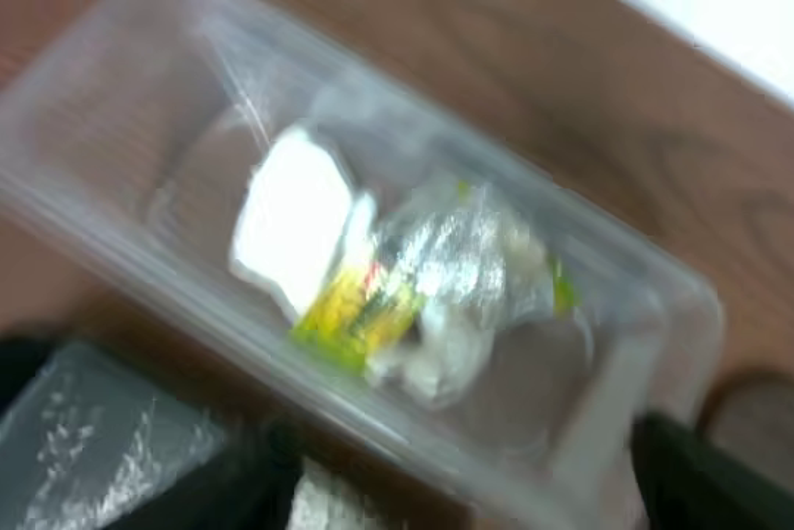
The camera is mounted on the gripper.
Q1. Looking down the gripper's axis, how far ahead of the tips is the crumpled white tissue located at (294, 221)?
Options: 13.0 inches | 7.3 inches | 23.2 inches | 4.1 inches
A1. 7.3 inches

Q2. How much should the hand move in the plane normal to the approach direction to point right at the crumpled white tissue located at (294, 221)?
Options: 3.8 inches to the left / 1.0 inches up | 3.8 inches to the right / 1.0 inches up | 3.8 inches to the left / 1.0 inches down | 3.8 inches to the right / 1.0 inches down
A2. 3.8 inches to the left / 1.0 inches down

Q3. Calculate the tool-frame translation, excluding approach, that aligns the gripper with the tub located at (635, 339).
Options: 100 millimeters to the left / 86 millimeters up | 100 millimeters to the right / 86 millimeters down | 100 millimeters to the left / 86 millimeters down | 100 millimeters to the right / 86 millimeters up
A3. 100 millimeters to the right / 86 millimeters down

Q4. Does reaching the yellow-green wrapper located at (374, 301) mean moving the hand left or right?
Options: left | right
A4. left

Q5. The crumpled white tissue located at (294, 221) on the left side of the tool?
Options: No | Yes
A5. Yes

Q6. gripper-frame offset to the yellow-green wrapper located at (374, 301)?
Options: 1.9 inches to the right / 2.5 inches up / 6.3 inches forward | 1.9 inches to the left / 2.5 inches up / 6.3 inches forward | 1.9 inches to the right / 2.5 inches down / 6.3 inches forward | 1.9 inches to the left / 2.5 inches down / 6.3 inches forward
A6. 1.9 inches to the left / 2.5 inches down / 6.3 inches forward

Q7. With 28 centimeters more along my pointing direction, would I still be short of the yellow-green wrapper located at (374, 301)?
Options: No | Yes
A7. No

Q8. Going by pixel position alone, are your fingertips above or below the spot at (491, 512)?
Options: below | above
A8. above

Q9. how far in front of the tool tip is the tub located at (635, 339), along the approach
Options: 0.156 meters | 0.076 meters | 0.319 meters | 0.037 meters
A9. 0.156 meters

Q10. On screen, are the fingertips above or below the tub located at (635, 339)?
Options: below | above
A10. below

